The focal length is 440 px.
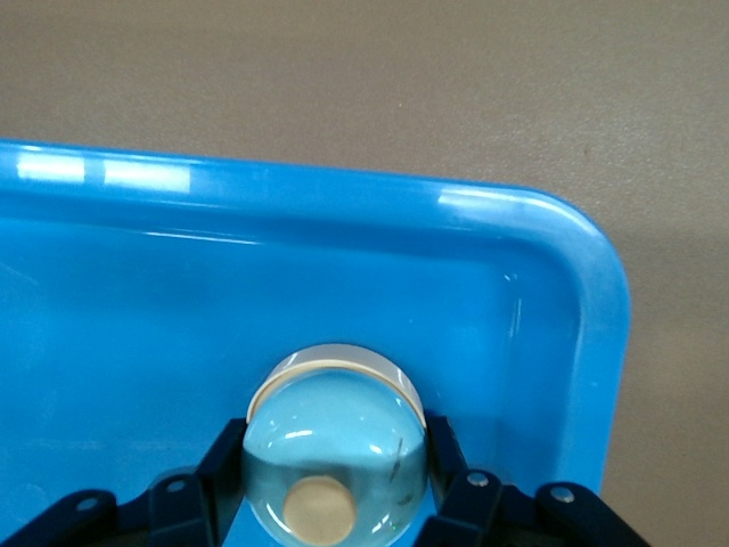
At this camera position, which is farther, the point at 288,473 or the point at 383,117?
the point at 383,117

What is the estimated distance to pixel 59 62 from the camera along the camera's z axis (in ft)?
0.48

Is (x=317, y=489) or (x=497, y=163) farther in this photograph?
(x=497, y=163)

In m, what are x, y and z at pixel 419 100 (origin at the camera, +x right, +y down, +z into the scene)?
(0.017, -0.057, 0.144)

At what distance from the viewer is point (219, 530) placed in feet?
0.39

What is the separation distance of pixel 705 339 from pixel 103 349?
0.698ft

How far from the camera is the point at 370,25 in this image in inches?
5.57

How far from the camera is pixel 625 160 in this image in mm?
145

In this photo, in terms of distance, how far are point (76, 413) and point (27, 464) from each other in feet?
0.10

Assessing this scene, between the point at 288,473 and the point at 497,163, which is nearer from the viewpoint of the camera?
the point at 288,473

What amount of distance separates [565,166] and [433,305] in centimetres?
6.4

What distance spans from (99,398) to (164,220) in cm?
7.3

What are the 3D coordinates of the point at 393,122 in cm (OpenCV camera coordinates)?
(0.9, -5.0, 14.5)

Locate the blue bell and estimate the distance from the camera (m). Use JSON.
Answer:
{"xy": [337, 451], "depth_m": 0.118}

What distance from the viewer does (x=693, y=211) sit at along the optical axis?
5.78 inches

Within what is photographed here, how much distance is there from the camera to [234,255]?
0.15 m

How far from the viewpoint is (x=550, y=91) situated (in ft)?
0.47

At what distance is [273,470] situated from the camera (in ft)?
0.40
